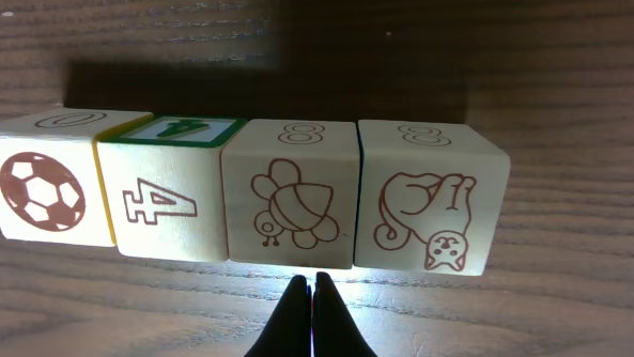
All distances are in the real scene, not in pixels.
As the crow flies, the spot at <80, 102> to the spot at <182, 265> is 2.5 inches.
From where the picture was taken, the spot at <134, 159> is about 2.9 inches away.
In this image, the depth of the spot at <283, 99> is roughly 3.9 inches.
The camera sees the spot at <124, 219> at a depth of 3.2 inches.
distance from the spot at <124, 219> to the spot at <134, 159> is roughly 0.6 inches
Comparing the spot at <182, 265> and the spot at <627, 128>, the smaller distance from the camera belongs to the spot at <627, 128>.
